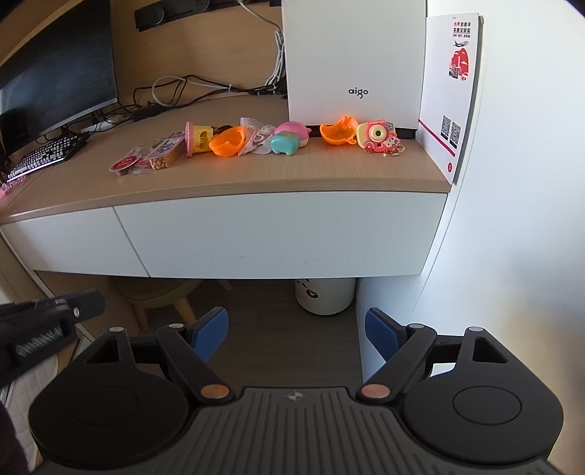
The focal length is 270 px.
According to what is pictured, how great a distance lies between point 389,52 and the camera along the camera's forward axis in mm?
327

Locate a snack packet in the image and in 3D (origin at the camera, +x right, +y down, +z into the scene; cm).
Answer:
(166, 151), at (-20.6, -15.0, 39.2)

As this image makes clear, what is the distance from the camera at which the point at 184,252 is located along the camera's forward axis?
1.327ft

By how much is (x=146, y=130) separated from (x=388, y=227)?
64.6 centimetres

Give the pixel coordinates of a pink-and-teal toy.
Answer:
[288, 138]

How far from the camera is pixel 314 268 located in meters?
0.418

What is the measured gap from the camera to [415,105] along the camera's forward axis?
382mm

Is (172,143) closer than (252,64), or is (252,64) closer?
(172,143)

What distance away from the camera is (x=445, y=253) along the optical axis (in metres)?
0.358

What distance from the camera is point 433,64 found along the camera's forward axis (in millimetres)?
301

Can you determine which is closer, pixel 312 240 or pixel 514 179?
pixel 514 179

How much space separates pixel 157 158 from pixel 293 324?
0.913 m

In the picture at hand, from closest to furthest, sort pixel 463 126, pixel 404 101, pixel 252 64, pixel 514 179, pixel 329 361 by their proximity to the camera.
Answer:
pixel 514 179 < pixel 463 126 < pixel 404 101 < pixel 252 64 < pixel 329 361

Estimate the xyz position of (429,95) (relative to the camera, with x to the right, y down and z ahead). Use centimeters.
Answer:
(21.5, -23.1, 33.6)

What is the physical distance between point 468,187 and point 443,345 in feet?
0.960

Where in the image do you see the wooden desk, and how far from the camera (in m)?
(256, 175), 0.348 m

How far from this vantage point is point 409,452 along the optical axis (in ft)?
0.122

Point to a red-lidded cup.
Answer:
(124, 165)

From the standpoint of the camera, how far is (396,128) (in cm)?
41.7

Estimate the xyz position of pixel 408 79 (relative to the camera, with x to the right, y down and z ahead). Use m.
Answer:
(0.190, -0.267, 0.354)

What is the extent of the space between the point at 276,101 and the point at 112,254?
55.5cm
